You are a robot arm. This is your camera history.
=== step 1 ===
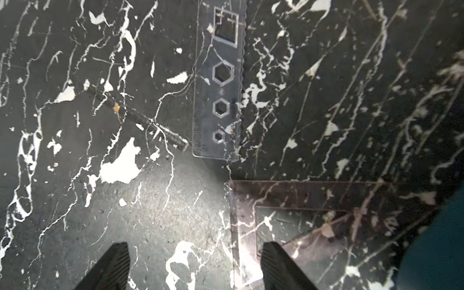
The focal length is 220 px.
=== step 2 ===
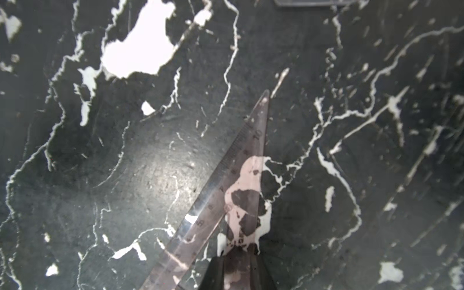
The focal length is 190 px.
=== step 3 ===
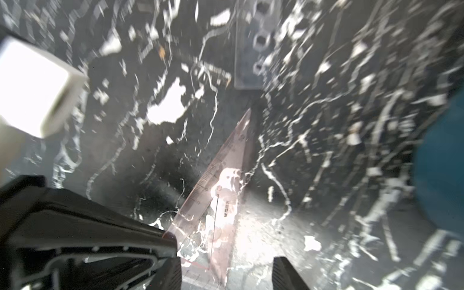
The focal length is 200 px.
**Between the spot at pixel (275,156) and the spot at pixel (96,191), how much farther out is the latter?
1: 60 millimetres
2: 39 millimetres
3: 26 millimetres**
2

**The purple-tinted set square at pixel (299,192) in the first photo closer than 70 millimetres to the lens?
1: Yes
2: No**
2

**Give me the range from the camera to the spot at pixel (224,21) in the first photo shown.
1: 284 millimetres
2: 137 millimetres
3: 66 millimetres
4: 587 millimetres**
2

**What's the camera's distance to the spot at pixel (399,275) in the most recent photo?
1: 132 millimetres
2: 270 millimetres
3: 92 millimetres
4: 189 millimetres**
1

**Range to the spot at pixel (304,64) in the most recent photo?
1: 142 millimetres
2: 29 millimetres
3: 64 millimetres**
1

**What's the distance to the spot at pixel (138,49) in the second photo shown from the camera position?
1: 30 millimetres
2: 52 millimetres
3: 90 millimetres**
3

